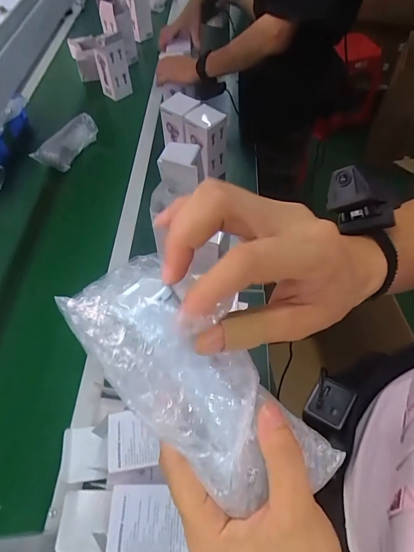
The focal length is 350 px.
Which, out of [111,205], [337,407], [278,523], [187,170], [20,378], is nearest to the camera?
[278,523]

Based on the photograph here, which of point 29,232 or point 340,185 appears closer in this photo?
point 340,185

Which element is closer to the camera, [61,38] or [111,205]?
[111,205]

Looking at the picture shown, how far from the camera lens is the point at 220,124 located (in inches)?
30.12

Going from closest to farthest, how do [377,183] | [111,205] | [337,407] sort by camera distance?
[337,407] < [111,205] < [377,183]

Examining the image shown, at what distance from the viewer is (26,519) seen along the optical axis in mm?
737

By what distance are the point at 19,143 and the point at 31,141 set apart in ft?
0.206

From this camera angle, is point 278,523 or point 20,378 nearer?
point 278,523

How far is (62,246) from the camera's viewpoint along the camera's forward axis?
3.627 feet

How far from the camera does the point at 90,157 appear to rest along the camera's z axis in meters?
1.037

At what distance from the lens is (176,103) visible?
80.2 cm

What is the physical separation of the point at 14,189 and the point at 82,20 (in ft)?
3.266

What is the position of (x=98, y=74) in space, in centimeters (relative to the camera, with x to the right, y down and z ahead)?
(-32.8, -61.0, 106.8)

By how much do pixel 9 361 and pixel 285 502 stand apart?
0.894 metres

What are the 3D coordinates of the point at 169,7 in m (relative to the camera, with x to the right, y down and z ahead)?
(-0.146, -1.049, 1.380)

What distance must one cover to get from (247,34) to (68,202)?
672mm

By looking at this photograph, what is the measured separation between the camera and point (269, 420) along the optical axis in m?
0.197

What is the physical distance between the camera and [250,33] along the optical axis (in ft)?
2.200

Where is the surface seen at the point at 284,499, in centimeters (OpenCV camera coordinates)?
(4.0, 11.7, 18.5)

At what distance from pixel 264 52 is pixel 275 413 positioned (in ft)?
2.533

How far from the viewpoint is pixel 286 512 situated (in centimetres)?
18.4

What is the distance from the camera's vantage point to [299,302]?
0.617ft

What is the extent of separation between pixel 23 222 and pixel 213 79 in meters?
0.637
